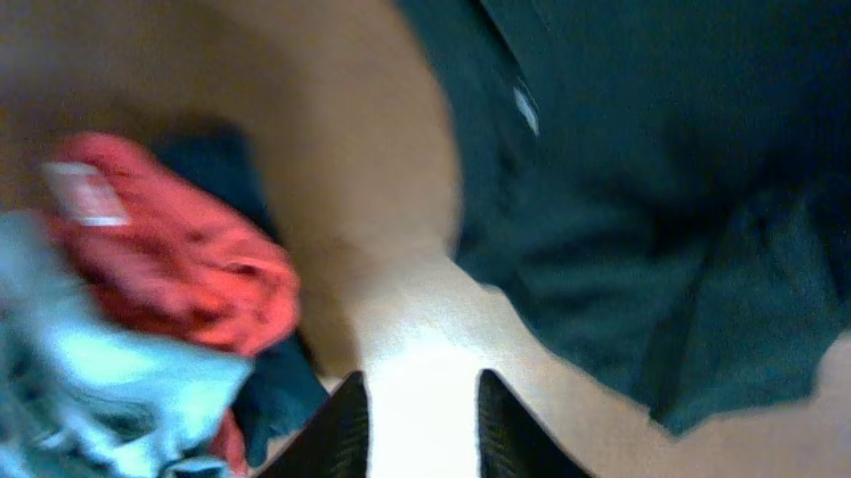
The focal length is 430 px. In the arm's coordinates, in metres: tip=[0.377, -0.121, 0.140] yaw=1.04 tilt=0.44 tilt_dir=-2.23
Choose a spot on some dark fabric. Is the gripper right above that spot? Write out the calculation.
Dark fabric: pixel (652, 112)
Spot straight below the gripper: (547, 204)
Offset right in the picture: about 0.039 m
Offset up in the picture: about 0.047 m
Picture right, in the arm's axes = (cos(yaw), sin(yaw)) = (cos(1.04), sin(1.04)) = (0.506, 0.862)
Picture up, in the arm's axes = (-sin(yaw), cos(yaw)) = (-0.862, 0.506)
Move = offset right * picture right + offset up * picture up = 0.039 * (0.506, 0.862) + 0.047 * (-0.862, 0.506) = (-0.021, 0.057) m
Goal = tip + move = (0.377, -0.121) + (-0.021, 0.057) = (0.356, -0.064) m
Length of the move = sqrt((-0.021)^2 + 0.057^2) = 0.061 m
Lined up (within 0.02 m)? 0.061 >= 0.02, so no
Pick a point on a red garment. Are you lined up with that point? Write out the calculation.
Red garment: pixel (193, 278)
Spot straight below the gripper: (547, 204)
Offset right in the picture: about -0.186 m
Offset up in the picture: about -0.052 m
Picture right, in the arm's axes = (cos(yaw), sin(yaw)) = (cos(1.04), sin(1.04)) = (0.506, 0.862)
Picture up, in the arm's axes = (-sin(yaw), cos(yaw)) = (-0.862, 0.506)
Move = offset right * picture right + offset up * picture up = -0.186 * (0.506, 0.862) + (-0.052) * (-0.862, 0.506) = (-0.049, -0.187) m
Goal = tip + move = (0.377, -0.121) + (-0.049, -0.187) = (0.328, -0.308) m
Length of the move = sqrt((-0.049)^2 + (-0.187)^2) = 0.193 m
Lined up (within 0.02 m)? 0.193 >= 0.02, so no
